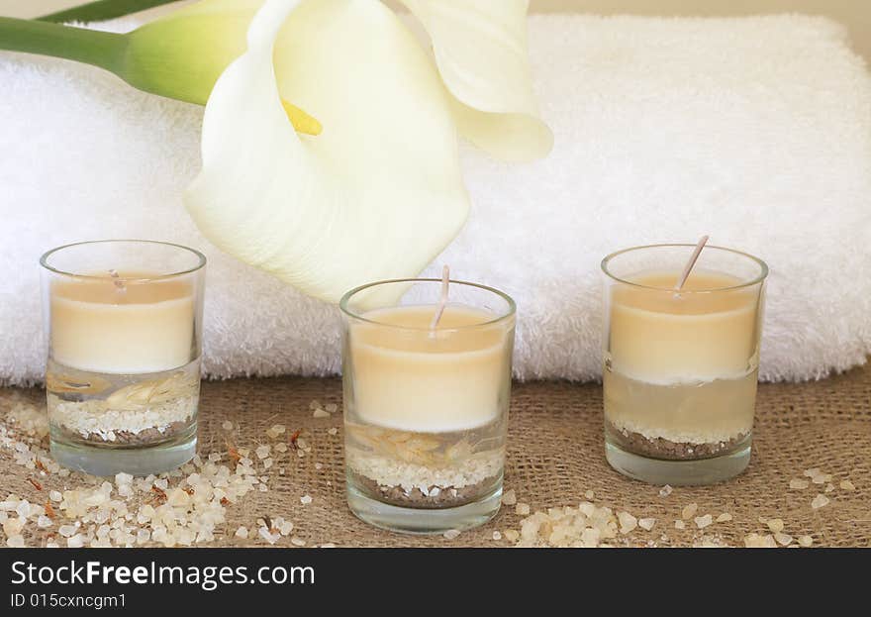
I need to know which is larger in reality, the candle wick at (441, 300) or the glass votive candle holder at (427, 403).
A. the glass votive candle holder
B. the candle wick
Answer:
A. the glass votive candle holder
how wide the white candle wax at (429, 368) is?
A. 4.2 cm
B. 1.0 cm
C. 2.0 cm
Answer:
A. 4.2 cm
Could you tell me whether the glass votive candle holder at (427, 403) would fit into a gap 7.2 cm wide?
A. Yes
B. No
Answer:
A. Yes
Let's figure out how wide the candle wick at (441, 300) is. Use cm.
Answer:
0.2 cm.
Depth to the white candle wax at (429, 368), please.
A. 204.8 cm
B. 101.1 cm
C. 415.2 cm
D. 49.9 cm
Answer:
D. 49.9 cm
